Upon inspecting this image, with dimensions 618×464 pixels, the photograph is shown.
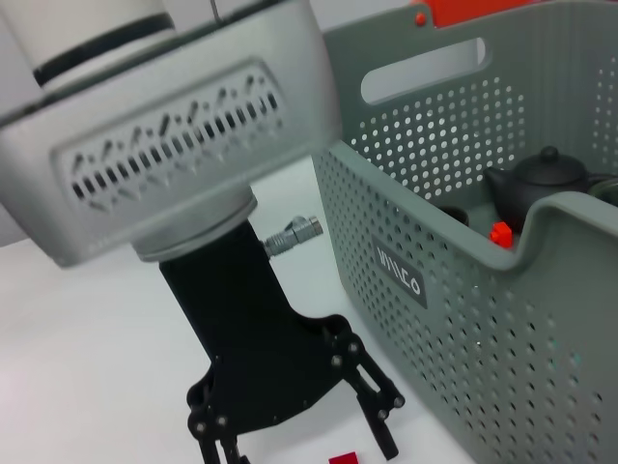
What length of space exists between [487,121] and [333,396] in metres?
0.269

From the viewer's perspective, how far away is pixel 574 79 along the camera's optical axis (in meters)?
0.477

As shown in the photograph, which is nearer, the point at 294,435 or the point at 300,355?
the point at 300,355

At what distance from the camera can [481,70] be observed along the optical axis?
47.5 centimetres

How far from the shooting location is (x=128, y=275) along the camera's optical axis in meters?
0.560

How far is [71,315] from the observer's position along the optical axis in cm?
52.0

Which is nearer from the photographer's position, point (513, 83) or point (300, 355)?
point (300, 355)

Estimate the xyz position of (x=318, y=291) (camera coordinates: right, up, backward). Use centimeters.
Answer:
(0.3, -4.5, -47.7)

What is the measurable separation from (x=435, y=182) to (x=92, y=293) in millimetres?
328

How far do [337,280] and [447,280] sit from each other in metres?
0.231

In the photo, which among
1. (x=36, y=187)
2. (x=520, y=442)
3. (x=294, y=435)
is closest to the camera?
(x=36, y=187)

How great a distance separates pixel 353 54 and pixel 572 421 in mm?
300

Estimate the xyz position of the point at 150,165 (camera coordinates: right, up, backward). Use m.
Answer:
(-0.051, 0.022, -0.184)

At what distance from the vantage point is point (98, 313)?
1.686ft

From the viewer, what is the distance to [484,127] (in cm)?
49.8

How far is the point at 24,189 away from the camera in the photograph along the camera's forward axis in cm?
17.8

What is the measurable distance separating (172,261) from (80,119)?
0.073 meters

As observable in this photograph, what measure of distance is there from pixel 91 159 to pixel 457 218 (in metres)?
0.373

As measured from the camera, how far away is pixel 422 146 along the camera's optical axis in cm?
48.6

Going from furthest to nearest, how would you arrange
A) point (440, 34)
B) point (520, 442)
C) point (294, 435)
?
point (440, 34)
point (294, 435)
point (520, 442)

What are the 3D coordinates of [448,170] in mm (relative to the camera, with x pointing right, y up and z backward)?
(115, 56, -505)

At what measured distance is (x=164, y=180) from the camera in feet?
0.613

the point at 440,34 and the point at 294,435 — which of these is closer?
the point at 294,435
